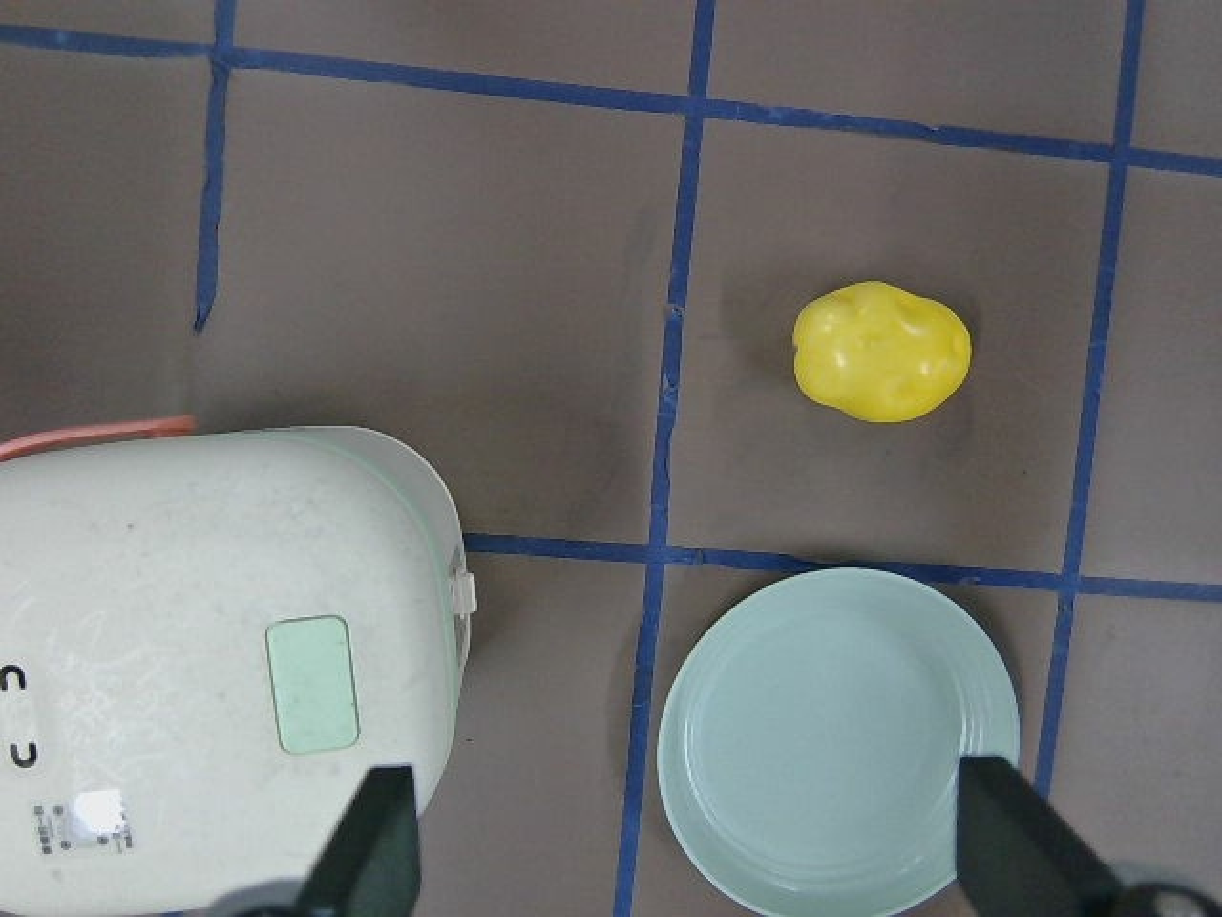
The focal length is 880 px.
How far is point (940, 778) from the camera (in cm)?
49.6
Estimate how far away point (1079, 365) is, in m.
0.493
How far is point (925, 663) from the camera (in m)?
0.489
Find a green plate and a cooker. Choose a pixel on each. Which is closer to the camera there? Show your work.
Green plate: at (839, 746), depth ≈ 49.2 cm
Cooker: at (210, 650), depth ≈ 28.9 cm
Depths: 28.9 < 49.2
Closer: cooker
